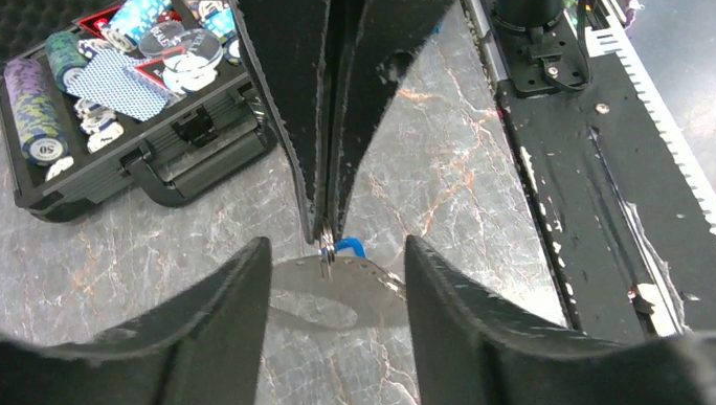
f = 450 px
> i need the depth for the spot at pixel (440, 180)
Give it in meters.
0.396 meters, roughly.
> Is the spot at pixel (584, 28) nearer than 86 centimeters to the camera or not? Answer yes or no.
yes
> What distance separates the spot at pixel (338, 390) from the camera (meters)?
Roughly 0.330 meters from the viewpoint.
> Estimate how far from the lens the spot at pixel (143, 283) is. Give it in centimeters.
The depth is 39.2 centimeters.
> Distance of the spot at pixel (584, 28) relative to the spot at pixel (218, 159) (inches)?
roughly 14.3 inches
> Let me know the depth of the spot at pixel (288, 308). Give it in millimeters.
Close to 363 millimeters.
